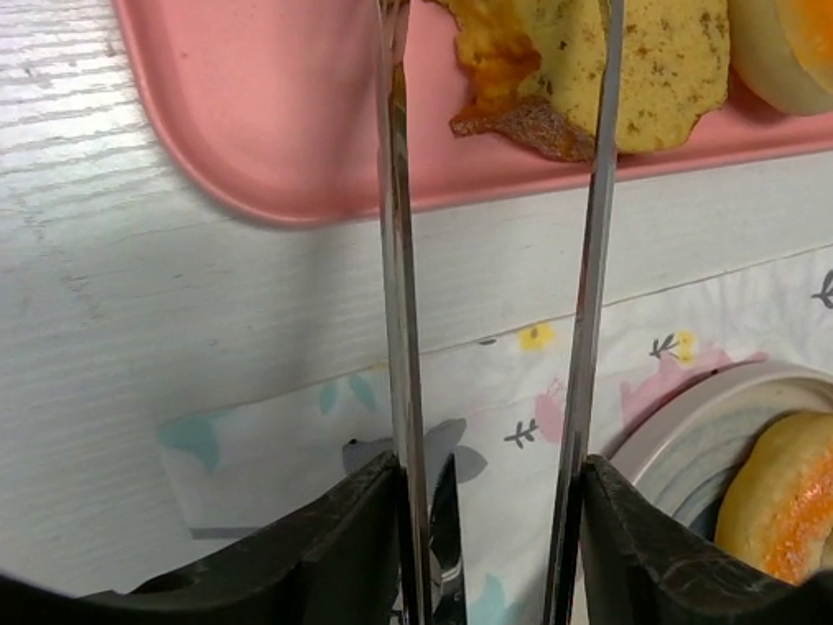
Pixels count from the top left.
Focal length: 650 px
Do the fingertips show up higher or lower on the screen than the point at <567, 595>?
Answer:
Higher
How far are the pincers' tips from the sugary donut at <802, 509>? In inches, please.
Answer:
Around 6.2 in
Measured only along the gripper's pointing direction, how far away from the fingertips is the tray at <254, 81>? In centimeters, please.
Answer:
Around 8.4 cm
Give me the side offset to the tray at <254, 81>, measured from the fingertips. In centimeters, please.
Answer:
6.2 cm left
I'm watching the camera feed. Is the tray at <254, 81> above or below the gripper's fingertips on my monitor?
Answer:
Above
